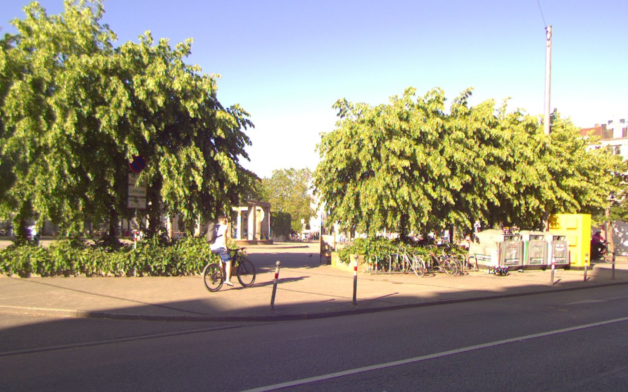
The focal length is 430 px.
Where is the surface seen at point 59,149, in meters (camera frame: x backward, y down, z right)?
(-11.63, -1.20, -6.93)

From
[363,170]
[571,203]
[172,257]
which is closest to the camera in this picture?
[172,257]

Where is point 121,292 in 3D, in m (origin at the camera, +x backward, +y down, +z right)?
(-9.69, 2.14, -4.45)

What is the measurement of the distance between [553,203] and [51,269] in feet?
69.3

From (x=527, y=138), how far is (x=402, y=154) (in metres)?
7.69

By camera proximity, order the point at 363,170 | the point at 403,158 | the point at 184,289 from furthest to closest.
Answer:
the point at 363,170, the point at 403,158, the point at 184,289

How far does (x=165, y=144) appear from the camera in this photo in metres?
16.3

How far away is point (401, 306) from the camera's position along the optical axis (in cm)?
950

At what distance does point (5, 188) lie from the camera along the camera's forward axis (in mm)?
11705

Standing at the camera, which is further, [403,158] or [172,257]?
[403,158]

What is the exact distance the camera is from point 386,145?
53.2ft

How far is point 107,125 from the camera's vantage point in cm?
1224

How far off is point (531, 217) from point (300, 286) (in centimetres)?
1377

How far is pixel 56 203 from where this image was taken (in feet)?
40.2

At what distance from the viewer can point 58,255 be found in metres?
12.5

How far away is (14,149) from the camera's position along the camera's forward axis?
1193 centimetres

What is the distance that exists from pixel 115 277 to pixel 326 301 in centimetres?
672

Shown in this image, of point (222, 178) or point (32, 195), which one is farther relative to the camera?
point (222, 178)

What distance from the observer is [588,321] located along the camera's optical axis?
24.5ft

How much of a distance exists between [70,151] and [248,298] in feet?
21.6

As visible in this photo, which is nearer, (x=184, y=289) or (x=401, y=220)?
(x=184, y=289)

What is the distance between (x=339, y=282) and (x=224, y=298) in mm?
3949

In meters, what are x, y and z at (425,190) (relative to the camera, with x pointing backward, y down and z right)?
(-16.96, -0.19, 4.30)
